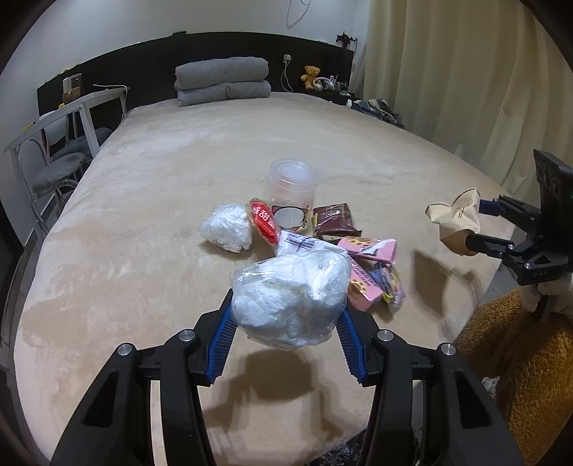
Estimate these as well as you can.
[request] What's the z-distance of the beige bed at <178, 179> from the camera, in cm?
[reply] ~34.1cm
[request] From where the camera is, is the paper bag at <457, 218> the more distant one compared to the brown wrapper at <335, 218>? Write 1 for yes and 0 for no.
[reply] 0
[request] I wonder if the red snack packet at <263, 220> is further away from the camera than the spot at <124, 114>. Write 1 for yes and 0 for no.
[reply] 0
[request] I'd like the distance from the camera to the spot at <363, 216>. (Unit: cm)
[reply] ~32.0cm
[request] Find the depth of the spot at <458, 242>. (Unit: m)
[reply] ~0.174m
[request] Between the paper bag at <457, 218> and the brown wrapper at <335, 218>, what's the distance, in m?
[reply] ~0.149m
